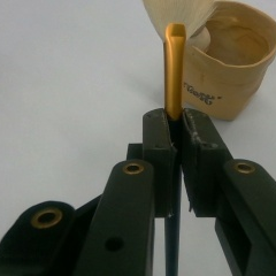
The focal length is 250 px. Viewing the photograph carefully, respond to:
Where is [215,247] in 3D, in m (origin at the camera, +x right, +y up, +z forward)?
(0.060, -0.085, 0.189)

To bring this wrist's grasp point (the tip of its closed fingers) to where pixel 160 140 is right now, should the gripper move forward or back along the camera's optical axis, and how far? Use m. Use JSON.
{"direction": "back", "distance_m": 0.029}

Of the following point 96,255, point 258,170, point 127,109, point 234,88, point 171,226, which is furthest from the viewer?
point 127,109

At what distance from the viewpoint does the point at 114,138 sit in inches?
9.76

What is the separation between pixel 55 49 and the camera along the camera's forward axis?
320mm

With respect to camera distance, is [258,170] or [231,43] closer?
[258,170]

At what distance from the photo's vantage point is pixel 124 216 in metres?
0.057

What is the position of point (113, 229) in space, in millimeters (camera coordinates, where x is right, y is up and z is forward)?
(-5, -19, 53)

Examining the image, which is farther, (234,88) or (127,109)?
(127,109)

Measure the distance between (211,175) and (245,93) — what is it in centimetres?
14.9

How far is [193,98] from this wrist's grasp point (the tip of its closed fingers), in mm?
131

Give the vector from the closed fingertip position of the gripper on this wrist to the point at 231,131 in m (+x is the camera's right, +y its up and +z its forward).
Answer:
(0.072, 0.012, 0.120)

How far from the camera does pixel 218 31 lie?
22.1 cm

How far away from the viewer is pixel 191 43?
0.608 feet

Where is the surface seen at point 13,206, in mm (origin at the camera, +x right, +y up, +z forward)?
(-111, -61, 232)

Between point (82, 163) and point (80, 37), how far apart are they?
176 mm

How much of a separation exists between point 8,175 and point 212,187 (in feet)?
0.740

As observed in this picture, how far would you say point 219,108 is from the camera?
0.723 feet

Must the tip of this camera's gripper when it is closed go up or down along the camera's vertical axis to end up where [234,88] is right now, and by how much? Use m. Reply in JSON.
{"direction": "up", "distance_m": 0.046}

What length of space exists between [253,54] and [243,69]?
0.059m

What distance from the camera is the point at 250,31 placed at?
207mm

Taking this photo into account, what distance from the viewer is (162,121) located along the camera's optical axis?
9.4 cm

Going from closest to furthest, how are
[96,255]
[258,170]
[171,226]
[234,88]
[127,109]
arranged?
[96,255]
[258,170]
[171,226]
[234,88]
[127,109]

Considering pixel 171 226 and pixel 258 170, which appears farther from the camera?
pixel 171 226

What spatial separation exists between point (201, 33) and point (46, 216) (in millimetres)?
169

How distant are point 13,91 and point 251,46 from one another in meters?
0.259

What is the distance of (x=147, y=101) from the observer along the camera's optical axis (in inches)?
10.31
